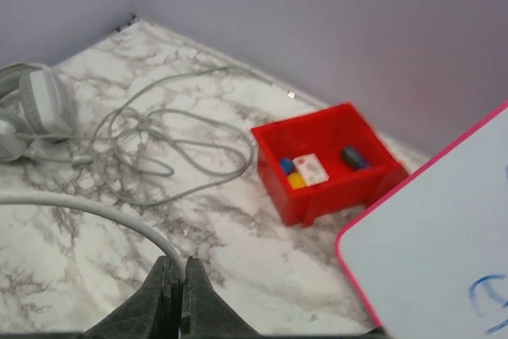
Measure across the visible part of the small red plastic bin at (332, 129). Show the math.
True span ~ 12.8 cm
Opposite edges: (313, 113), (345, 207)
Span in pixels = sqrt((345 - 313)**2 + (207 - 113)**2) = 99 px
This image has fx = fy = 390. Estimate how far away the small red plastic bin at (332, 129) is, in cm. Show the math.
Distance from the camera = focal length * true span / span in pixels = 390 * 12.8 / 99 = 50.4 cm
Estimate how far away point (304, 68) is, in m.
0.62
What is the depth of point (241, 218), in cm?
50.6
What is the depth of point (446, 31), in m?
0.44
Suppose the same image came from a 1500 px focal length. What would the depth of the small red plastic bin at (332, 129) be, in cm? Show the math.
Distance from the camera = focal length * true span / span in pixels = 1500 * 12.8 / 99 = 193.9 cm
